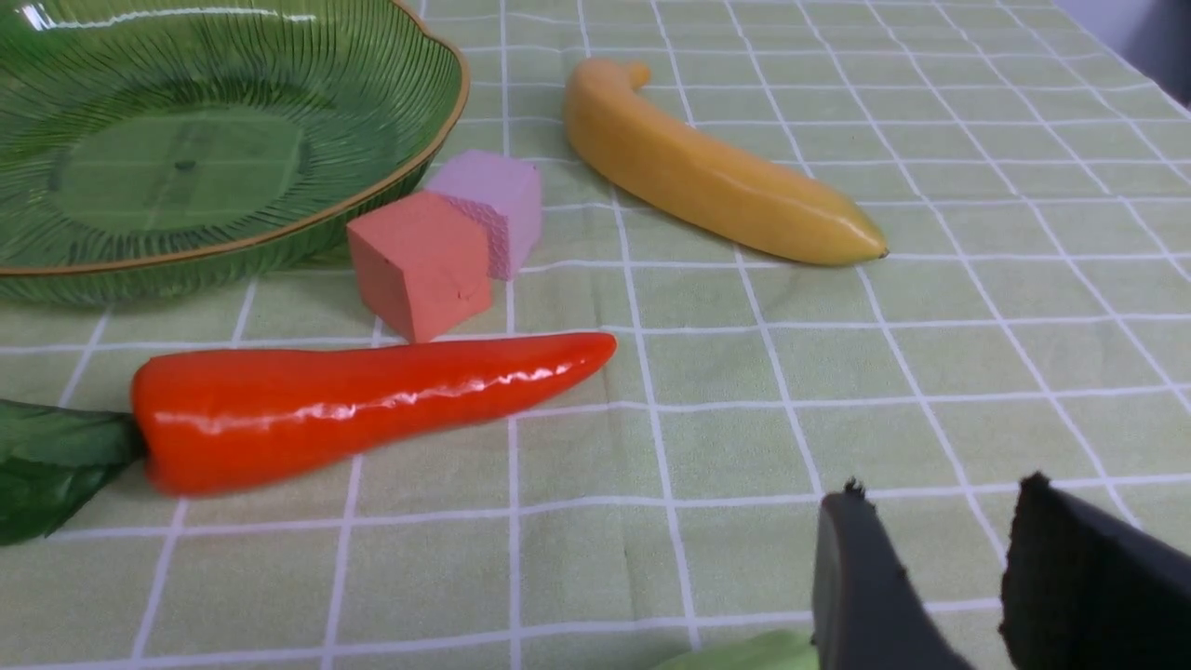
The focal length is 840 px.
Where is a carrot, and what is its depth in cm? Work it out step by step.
Position in the image: (254, 415)
Edge pixels: (139, 427), (543, 400)
Size in pixels = sqrt((543 - 139)**2 + (427 - 400)**2) = 405 px
Physical size ~ 11.4 cm
Distance = focal length * physical size / size in pixels = 840 * 11.4 / 405 = 23.6 cm
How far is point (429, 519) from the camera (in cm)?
24.7
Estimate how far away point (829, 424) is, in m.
0.278
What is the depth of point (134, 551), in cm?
23.6
